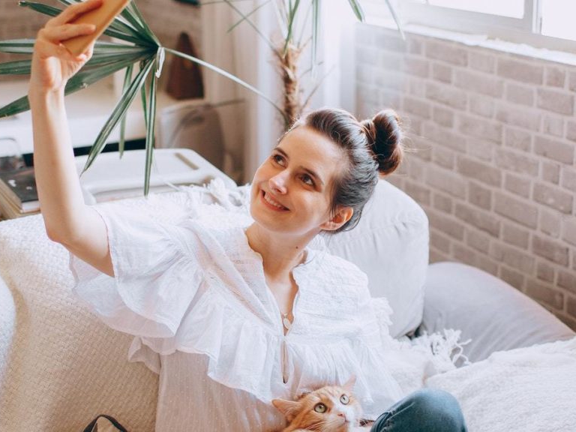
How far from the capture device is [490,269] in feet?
9.28

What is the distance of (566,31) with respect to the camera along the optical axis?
2509 mm

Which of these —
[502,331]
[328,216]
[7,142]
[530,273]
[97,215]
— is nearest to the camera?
[97,215]

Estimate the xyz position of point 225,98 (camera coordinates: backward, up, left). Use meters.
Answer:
(-3.67, 0.51, 0.27)

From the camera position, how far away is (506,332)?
2.14 m

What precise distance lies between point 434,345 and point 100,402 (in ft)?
2.84

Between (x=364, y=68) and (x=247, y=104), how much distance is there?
588mm

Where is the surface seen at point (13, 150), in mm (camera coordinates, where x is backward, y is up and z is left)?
(-3261, 255, 1068)

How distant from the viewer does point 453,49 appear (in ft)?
9.16

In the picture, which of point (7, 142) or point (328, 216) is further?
point (7, 142)

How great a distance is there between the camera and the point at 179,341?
5.04 ft

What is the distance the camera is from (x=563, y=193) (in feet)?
8.12

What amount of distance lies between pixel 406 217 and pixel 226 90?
5.40ft

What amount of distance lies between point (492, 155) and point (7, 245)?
1.59m

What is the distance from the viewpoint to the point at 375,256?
2.13 meters

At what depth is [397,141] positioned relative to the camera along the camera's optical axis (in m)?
1.71

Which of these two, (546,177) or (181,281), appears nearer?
(181,281)

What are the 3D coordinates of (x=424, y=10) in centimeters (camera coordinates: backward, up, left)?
(-301, 74, -49)

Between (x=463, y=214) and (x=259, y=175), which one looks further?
(x=463, y=214)

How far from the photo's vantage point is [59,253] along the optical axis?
1.77 metres

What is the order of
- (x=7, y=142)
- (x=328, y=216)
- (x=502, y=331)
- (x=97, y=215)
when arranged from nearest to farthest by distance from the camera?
(x=97, y=215)
(x=328, y=216)
(x=502, y=331)
(x=7, y=142)

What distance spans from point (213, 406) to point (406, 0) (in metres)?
1.97

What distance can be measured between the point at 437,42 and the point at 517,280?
848 mm
